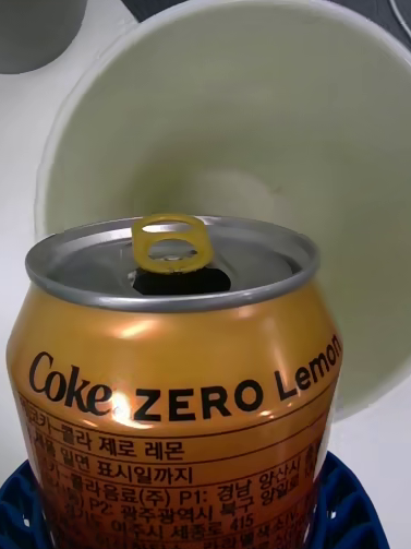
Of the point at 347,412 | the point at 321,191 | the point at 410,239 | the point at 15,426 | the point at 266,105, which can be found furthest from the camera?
the point at 15,426

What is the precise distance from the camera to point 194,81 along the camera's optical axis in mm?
255

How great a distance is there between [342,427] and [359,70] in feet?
1.172

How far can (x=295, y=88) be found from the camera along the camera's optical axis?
261 mm

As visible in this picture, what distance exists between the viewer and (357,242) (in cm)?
29.3

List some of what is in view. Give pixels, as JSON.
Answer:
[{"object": "can", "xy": [170, 391]}]

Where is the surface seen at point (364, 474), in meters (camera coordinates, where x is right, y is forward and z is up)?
(0.173, 0.459, -0.217)

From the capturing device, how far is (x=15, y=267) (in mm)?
442

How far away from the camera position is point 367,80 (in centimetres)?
22.8

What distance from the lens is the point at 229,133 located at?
0.331m

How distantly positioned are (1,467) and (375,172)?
1.465 feet

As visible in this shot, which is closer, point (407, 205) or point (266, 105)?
point (407, 205)

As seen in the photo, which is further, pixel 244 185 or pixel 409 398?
pixel 409 398

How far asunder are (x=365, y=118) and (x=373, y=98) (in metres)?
0.015

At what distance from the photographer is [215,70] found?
252mm

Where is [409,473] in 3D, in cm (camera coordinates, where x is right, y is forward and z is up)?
(22.4, 46.4, -21.8)

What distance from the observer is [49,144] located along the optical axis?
200mm

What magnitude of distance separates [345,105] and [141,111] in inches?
4.56
